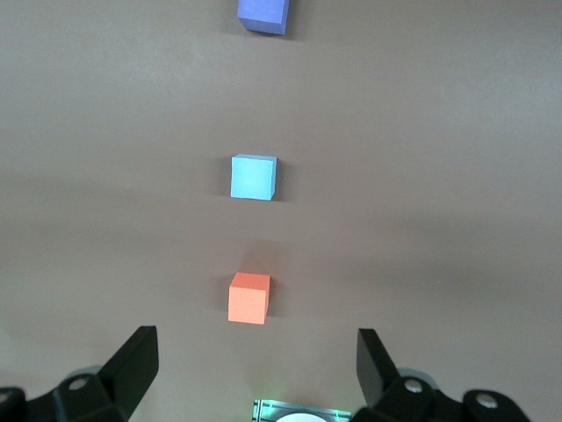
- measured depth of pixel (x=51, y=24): 51.9 cm
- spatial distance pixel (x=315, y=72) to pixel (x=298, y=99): 4.8 cm
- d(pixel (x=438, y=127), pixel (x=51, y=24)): 61.9 cm
